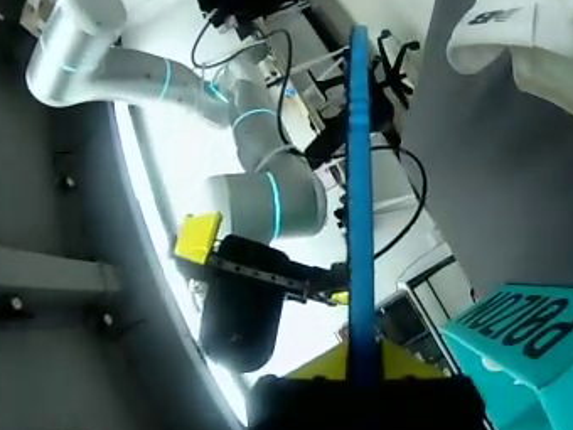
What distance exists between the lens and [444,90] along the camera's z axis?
467 mm

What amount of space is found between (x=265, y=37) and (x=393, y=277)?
2.531 meters

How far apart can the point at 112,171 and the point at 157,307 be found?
1.504 m

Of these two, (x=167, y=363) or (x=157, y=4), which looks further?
(x=157, y=4)

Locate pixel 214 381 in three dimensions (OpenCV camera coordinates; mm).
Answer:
(-673, 1417, 2798)

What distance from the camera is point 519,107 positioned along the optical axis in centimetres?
31.0

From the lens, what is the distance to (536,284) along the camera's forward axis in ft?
1.485

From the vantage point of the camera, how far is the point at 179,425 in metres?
2.970

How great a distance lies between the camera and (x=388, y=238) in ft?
10.072

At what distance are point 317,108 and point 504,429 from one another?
8.640 feet

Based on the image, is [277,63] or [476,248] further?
[277,63]

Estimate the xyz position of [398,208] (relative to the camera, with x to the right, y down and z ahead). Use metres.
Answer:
(0.989, -0.062, 3.040)

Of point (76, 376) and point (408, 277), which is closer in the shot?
point (76, 376)

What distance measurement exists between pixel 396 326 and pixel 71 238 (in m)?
3.182

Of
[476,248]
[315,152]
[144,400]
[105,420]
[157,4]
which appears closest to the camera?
[476,248]

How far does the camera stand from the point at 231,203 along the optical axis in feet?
1.558

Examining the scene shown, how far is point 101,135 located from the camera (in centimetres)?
361.1

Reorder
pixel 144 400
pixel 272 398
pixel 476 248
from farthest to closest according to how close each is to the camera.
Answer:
pixel 144 400 > pixel 476 248 > pixel 272 398

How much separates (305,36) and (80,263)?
319.8 centimetres

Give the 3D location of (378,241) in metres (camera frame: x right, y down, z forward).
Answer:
(0.810, 0.240, 3.073)

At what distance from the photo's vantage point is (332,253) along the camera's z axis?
3085 mm

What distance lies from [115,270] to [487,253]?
11.068ft

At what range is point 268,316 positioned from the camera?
0.284 meters
